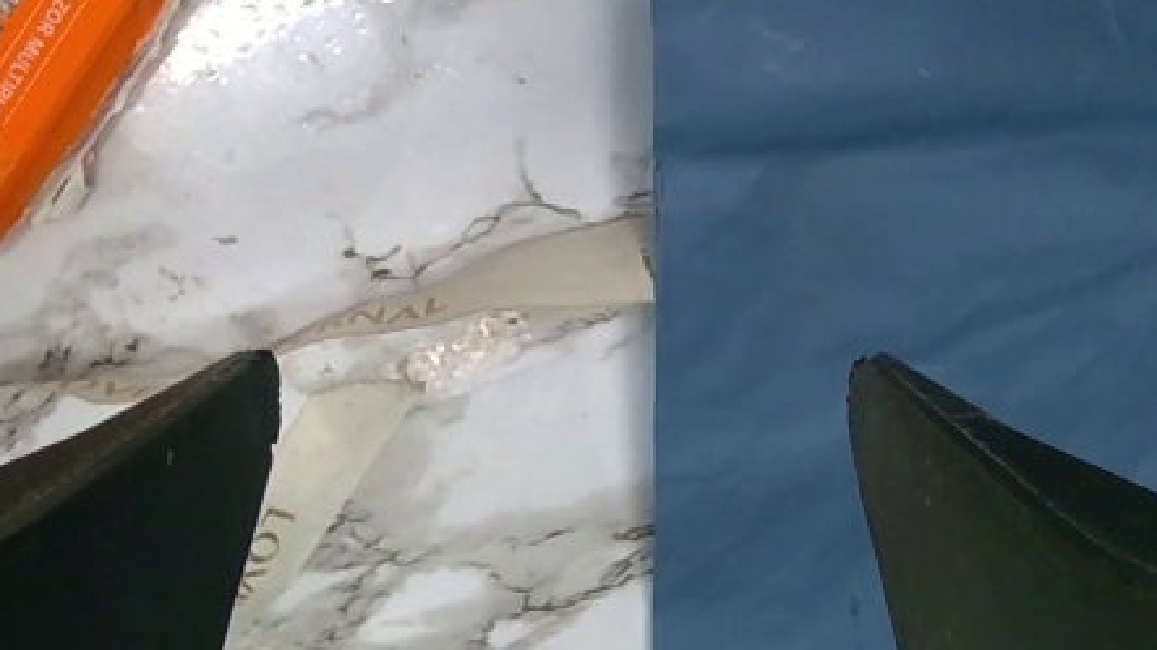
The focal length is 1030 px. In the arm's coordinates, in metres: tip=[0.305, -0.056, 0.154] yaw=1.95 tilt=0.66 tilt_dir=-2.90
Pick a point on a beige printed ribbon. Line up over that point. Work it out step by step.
Beige printed ribbon: at (591, 267)
Where the gripper would land: (527, 205)
Offset right in the image ≈ 0.018 m
Offset up in the image ≈ -0.018 m
Image right, in the arm's axes = (cos(yaw), sin(yaw)) = (cos(1.95), sin(1.95)) = (-0.370, 0.929)
Image up, in the arm's axes = (-sin(yaw), cos(yaw)) = (-0.929, -0.370)
Move = offset right × image right + offset up × image up = 0.018 × (-0.370, 0.929) + (-0.018) × (-0.929, -0.370) = (0.010, 0.023) m
Goal = tip + move = (0.305, -0.056) + (0.010, 0.023) = (0.315, -0.033) m
Length of the move = √(0.010² + 0.023²) = 0.025 m
Already lined up (within 0.02 m)? 0.025 ≥ 0.02, so no
